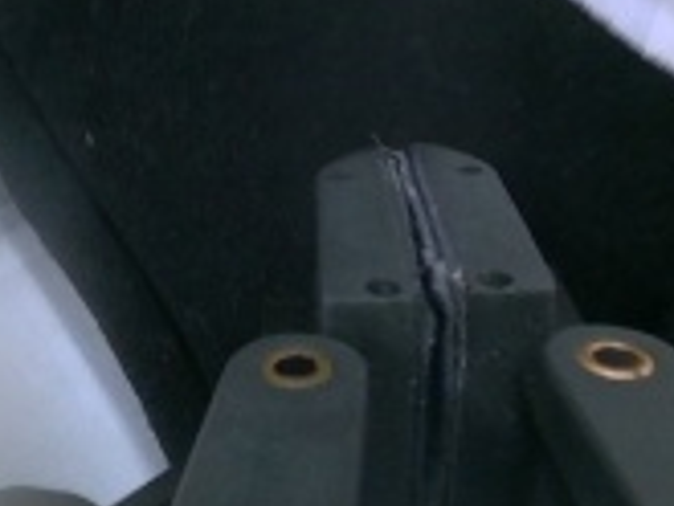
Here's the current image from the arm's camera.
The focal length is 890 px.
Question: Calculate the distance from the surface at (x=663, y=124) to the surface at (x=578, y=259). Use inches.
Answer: 0.9in

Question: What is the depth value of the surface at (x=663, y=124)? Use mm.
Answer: 111mm

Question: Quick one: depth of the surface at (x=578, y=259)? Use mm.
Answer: 104mm

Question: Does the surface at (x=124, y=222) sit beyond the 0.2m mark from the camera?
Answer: No

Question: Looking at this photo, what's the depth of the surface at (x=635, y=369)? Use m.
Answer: 0.068m

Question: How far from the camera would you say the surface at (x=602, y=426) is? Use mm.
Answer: 63mm

